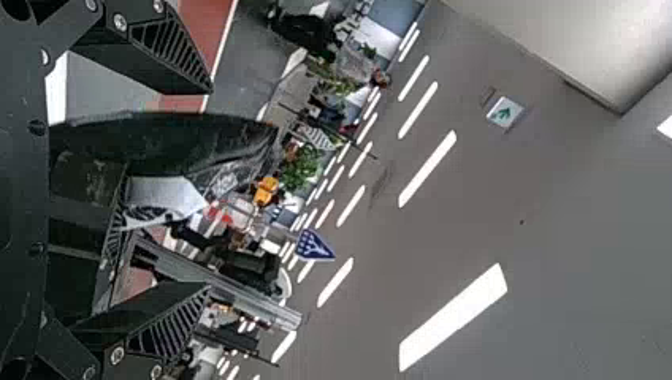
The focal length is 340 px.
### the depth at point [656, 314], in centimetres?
143.4

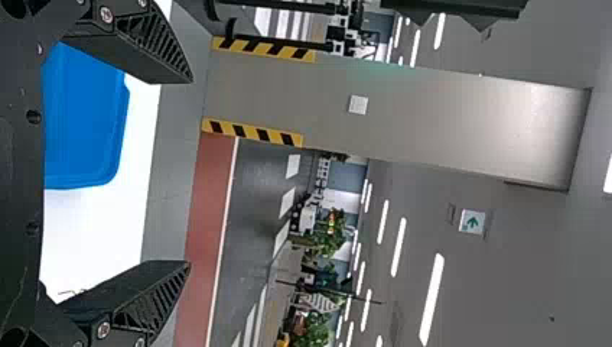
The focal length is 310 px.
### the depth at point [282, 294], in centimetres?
673.6

